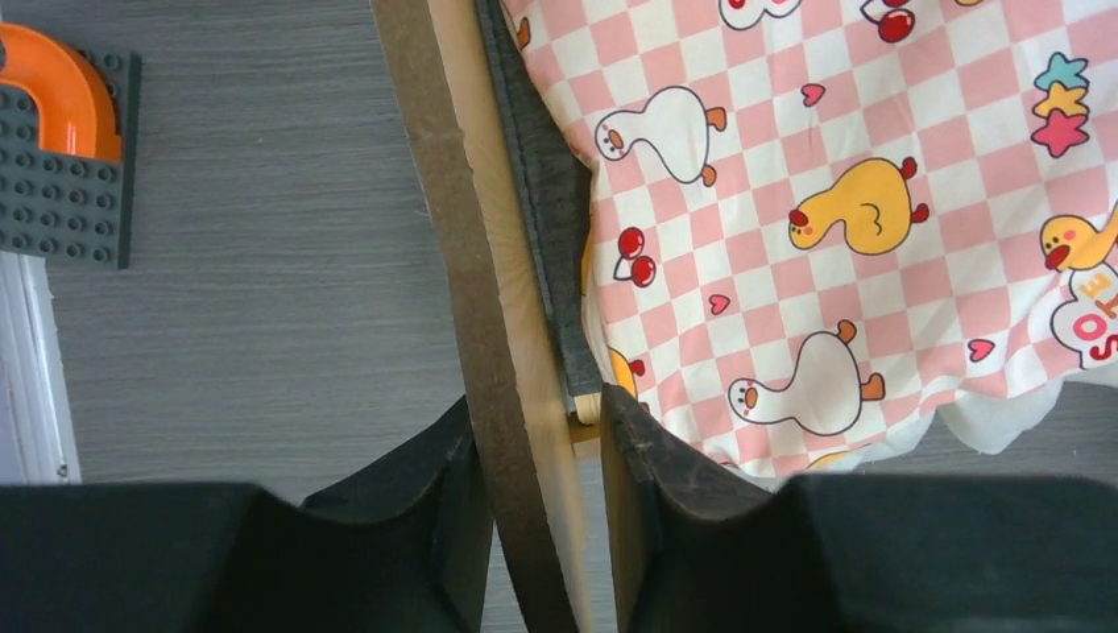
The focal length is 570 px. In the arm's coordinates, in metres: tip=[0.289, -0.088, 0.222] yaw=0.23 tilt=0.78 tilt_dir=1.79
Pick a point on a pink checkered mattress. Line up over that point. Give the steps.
Pink checkered mattress: pixel (848, 152)
Going straight down, the gripper lands at: (549, 388)
Gap right in the image ≈ 0.119 m
Gap up in the image ≈ 0.078 m
Image right, in the arm's axes = (cos(yaw), sin(yaw)) = (cos(0.23), sin(0.23)) = (0.974, 0.228)
Image up, in the arm's axes = (-sin(yaw), cos(yaw)) = (-0.228, 0.974)
Move = gap right · image right + gap up · image up = 0.119 · (0.974, 0.228) + 0.078 · (-0.228, 0.974) = (0.098, 0.103) m
Target = tip + move = (0.289, -0.088) + (0.098, 0.103) = (0.387, 0.015) m
Distance to move = √(0.098² + 0.103²) = 0.142 m
Lined up before the move (within 0.02 m)? 0.142 ≥ 0.02, so no
